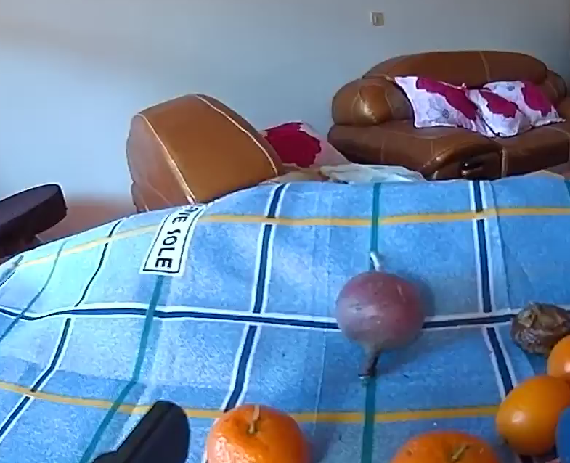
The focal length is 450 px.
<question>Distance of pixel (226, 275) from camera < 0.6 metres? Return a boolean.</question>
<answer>True</answer>
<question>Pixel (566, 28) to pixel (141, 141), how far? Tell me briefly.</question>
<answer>The straight-line distance between pixel (566, 28) and pixel (141, 141) is 3934 millimetres.</answer>
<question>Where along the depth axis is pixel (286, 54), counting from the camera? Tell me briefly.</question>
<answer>Relative to the camera, pixel (286, 54) sits at a depth of 2448 millimetres.</answer>
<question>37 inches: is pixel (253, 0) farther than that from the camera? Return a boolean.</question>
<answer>True</answer>
